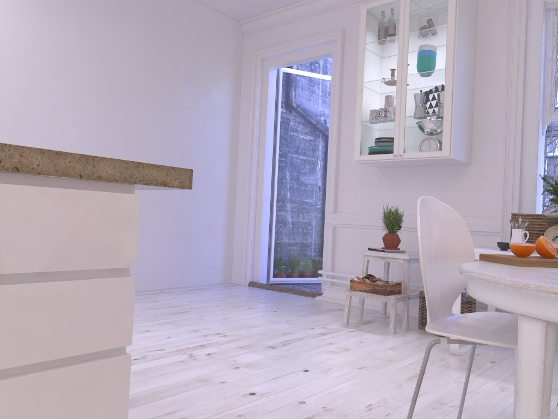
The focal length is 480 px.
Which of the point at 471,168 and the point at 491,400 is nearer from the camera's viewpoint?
the point at 491,400

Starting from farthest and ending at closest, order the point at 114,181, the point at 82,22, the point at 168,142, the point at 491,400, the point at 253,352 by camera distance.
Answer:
the point at 168,142 > the point at 82,22 > the point at 253,352 > the point at 491,400 > the point at 114,181

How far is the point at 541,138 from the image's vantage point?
3.54 metres

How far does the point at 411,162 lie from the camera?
3.83 m

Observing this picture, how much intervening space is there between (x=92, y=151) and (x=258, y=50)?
2195 mm

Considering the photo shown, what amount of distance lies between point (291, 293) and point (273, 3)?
9.65 ft

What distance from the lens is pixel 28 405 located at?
2.68 ft

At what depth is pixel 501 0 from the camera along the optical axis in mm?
3652

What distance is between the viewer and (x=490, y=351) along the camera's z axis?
2.95 m

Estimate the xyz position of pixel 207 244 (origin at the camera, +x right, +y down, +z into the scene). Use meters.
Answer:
(-0.76, 0.37, 5.15)

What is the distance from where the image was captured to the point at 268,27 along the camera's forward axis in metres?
5.22

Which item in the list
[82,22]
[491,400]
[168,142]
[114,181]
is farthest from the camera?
[168,142]

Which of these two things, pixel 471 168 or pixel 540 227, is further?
pixel 471 168

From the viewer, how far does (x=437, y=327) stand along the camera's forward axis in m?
1.48

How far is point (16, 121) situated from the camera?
368 cm

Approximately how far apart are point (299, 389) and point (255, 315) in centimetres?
157

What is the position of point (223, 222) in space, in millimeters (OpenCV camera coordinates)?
(-609, 147, 5318)

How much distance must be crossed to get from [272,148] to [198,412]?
12.6 feet

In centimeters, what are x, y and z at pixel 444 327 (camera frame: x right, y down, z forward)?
(52, 37, 151)

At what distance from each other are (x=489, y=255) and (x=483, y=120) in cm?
235

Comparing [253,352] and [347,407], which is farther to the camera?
[253,352]

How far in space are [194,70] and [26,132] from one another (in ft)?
6.01

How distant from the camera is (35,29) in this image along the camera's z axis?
3774mm
